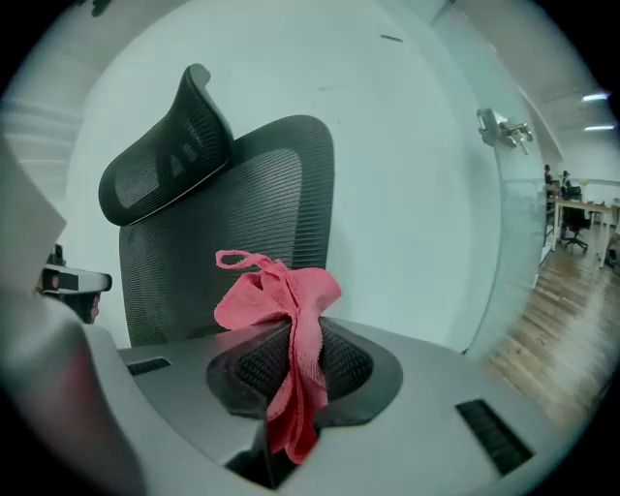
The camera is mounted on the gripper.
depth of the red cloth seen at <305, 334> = 0.088 m
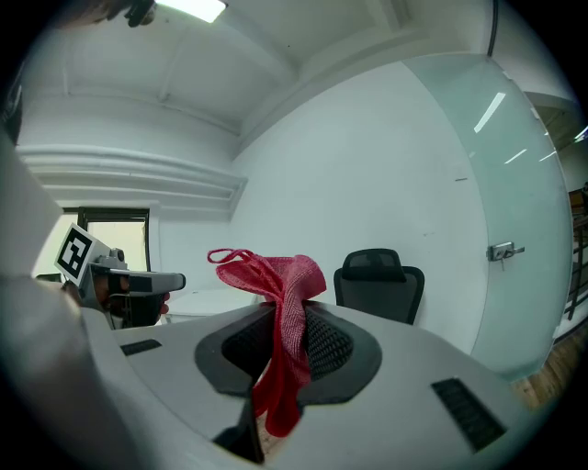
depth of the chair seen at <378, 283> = 0.694 m
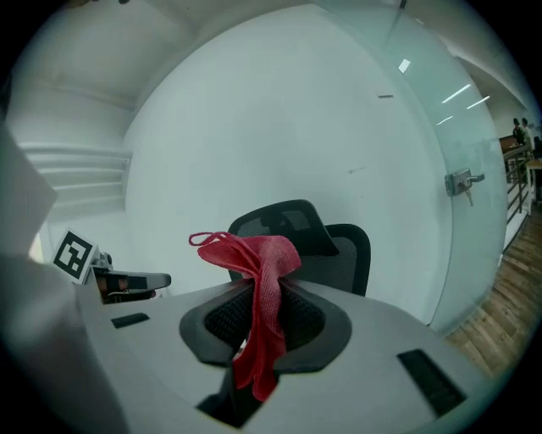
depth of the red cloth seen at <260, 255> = 0.098 m
